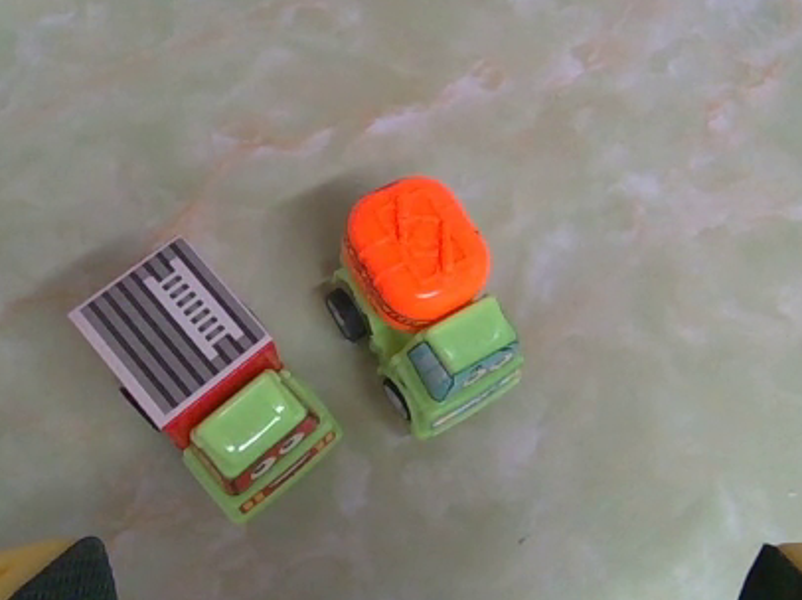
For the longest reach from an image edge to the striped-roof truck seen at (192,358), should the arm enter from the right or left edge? Right.
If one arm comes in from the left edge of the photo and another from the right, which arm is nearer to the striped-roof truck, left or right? Left.
